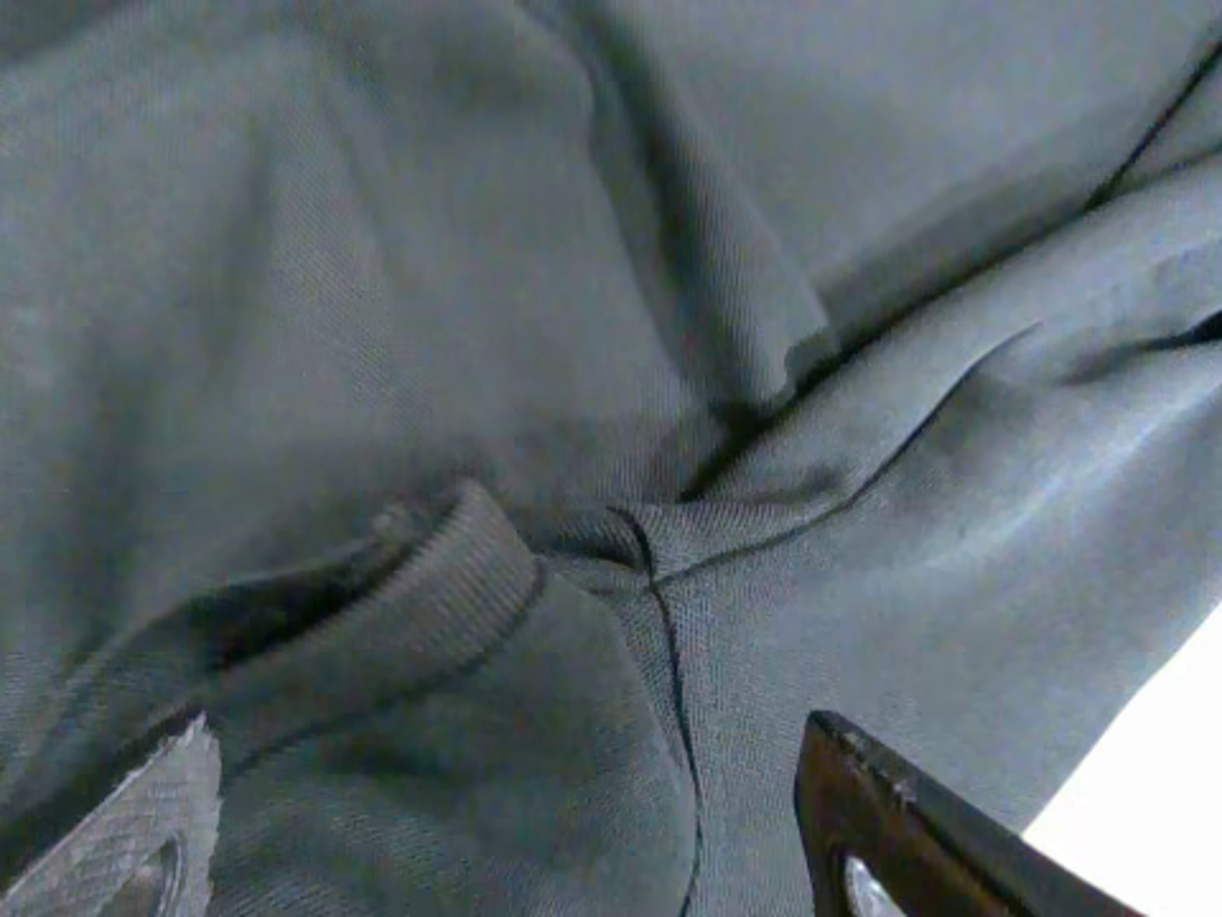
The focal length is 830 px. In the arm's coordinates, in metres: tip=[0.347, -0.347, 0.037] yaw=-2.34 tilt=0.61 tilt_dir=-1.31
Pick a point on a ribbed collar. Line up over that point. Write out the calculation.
Ribbed collar: at (449, 599)
Going straight down, the gripper lands at: (425, 682)
Error right in the image ≈ 0.002 m
Error up in the image ≈ 0.013 m
Image right, in the arm's axes = (cos(yaw), sin(yaw)) = (cos(-2.34), sin(-2.34)) = (-0.696, -0.718)
Image up, in the arm's axes = (-sin(yaw), cos(yaw)) = (0.718, -0.696)
Move = error right × image right + error up × image up = 0.002 × (-0.696, -0.718) + 0.013 × (0.718, -0.696) = (0.008, -0.010) m
Goal = tip + move = (0.347, -0.347) + (0.008, -0.010) = (0.355, -0.357) m
Length of the move = √(0.008² + (-0.010)²) = 0.013 m
Already lined up (within 0.02 m)? 0.013 < 0.02, so yes
